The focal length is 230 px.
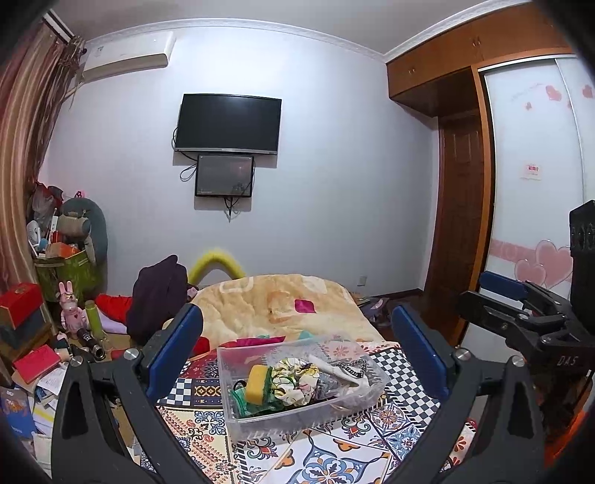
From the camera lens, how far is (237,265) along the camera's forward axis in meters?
1.655

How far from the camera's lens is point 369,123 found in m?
1.782

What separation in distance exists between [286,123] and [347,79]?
770 millimetres

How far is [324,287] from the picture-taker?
1041mm

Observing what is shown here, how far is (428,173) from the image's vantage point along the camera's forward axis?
6.911 feet

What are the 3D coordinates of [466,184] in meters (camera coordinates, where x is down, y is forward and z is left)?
(-0.534, 1.707, -1.611)

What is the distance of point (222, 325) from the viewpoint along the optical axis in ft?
2.478

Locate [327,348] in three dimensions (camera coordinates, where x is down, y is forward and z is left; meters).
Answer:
(0.219, 0.426, -0.060)

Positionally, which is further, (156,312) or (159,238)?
(159,238)

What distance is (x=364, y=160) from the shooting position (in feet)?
6.006

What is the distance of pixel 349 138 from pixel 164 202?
1530 mm

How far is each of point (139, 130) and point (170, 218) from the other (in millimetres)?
726

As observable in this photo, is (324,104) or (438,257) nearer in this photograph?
(324,104)

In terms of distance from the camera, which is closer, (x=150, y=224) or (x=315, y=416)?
(x=315, y=416)

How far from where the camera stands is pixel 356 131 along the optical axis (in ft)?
5.768

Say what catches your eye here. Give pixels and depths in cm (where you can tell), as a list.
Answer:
- television (228,124): 137.7 cm
- smaller screen (224,176): 144.4 cm
- yellow-and-green sponge (259,382): 26.4 cm
- floral scrunchie (294,380): 29.6 cm
- clear plastic bin (260,419)
- dark garment (156,298): 77.2 cm

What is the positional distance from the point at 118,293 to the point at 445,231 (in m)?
3.065

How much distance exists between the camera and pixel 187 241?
4.980 feet
